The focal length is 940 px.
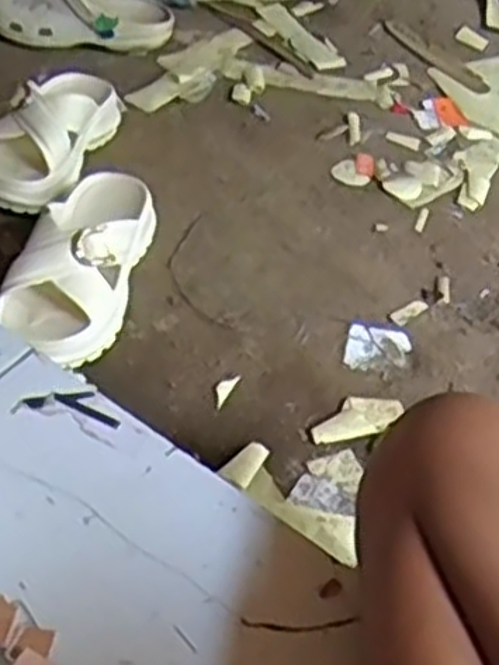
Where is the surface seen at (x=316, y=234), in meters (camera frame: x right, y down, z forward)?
(0.075, -0.109, 1.032)

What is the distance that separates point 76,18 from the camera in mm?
1213

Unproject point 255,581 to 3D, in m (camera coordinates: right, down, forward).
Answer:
(0.004, 0.157, 0.589)

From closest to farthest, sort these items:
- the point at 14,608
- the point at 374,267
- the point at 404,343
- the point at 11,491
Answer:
the point at 14,608, the point at 11,491, the point at 404,343, the point at 374,267

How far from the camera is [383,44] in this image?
4.290ft

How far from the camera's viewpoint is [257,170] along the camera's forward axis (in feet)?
3.63

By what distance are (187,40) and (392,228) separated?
42.4 centimetres

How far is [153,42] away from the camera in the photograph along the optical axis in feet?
4.04

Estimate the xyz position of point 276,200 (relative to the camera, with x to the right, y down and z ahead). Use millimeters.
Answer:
(31, -149, 1060)

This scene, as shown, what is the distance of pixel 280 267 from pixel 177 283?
0.11 meters

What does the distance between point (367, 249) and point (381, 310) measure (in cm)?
10.5

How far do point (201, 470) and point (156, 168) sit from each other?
52.5 centimetres

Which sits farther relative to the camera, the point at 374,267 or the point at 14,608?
the point at 374,267

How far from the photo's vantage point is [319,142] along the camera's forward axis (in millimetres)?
1156

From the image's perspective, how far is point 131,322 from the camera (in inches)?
34.81

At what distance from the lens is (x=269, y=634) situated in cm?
56.8

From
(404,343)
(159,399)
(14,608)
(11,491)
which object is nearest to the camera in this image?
(14,608)

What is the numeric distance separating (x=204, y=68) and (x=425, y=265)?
421 mm

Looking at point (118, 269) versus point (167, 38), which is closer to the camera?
point (118, 269)

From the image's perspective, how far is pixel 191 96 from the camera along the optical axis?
3.888ft

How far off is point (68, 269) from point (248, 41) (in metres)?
0.58

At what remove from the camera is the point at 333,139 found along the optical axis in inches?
45.67

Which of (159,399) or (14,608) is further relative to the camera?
(159,399)
